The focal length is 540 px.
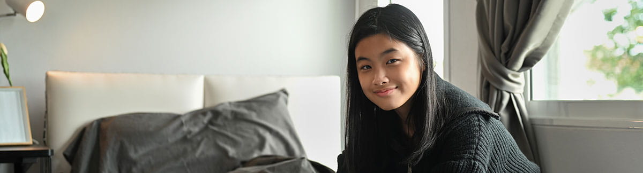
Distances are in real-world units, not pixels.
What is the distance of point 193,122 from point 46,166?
617 millimetres

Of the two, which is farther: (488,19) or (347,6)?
(347,6)

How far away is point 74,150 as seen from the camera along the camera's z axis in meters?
2.26

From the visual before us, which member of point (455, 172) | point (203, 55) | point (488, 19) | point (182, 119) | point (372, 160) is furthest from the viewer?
point (203, 55)

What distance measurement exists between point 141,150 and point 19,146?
0.57 meters

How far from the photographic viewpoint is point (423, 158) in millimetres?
1263

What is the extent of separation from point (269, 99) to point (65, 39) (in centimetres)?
107

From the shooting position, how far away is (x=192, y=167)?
223 centimetres

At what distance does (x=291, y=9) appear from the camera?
3.20 metres

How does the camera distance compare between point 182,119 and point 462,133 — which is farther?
point 182,119

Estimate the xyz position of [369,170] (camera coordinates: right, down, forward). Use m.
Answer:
(0.13, 0.22, 1.43)

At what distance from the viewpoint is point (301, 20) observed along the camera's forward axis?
322 cm

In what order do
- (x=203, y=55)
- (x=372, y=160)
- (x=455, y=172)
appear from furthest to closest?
(x=203, y=55), (x=372, y=160), (x=455, y=172)

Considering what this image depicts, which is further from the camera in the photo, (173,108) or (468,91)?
(173,108)

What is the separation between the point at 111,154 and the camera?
2.18m

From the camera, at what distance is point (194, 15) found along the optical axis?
2.97 metres

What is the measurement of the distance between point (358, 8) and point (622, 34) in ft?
6.32

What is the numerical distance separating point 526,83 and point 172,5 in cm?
190

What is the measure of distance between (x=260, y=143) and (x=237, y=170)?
0.33m

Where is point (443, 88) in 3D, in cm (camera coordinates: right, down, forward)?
(29, 0, 129)

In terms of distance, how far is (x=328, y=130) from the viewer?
2850 mm

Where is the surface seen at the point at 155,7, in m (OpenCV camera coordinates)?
(-0.89, -0.43, 2.88)

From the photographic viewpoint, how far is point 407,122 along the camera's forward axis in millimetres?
1331
